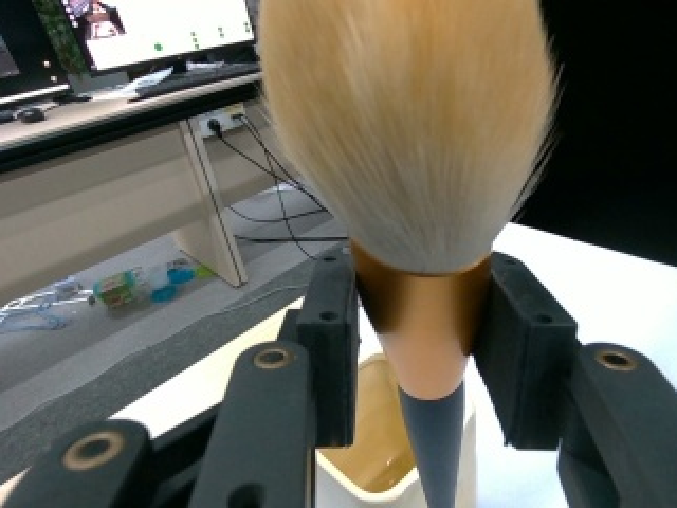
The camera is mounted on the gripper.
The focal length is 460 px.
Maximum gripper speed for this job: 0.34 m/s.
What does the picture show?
A dark gripper holds a soft, fluffy brush above a cream container on a white surface, with a computer desk and cables in the background.
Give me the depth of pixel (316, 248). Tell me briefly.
About 2.0m.
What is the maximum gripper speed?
The maximum gripper speed is 0.34 m/s.
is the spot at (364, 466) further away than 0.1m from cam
yes
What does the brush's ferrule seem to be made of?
It seems to be made of shiny copper-coloured metal.
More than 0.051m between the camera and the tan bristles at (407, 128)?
yes
